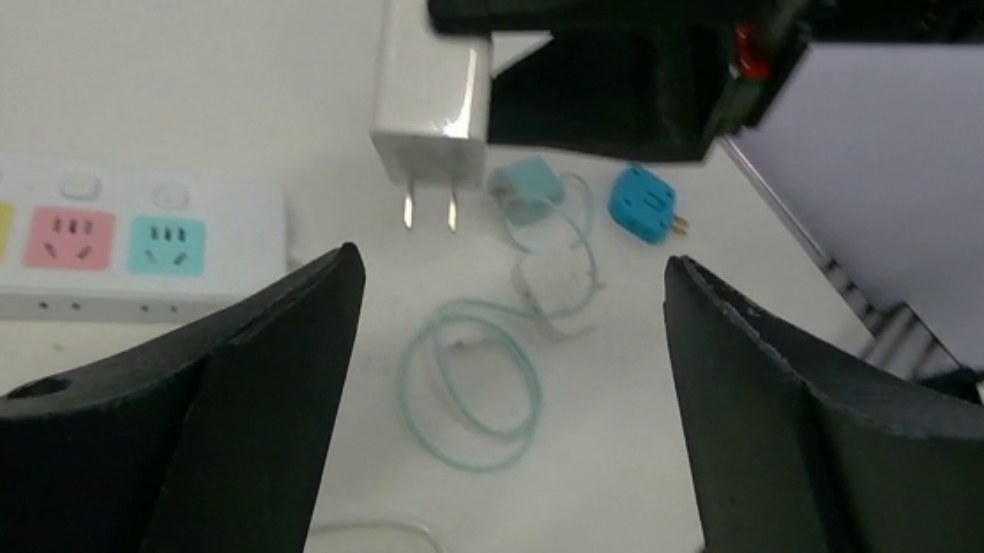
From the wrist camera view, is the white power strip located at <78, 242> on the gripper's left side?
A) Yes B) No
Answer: A) Yes
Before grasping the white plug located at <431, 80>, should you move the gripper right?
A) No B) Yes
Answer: A) No
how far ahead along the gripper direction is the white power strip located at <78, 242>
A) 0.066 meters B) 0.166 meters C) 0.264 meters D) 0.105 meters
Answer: D) 0.105 meters
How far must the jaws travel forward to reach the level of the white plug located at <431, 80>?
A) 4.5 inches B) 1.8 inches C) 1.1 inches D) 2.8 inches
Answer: B) 1.8 inches
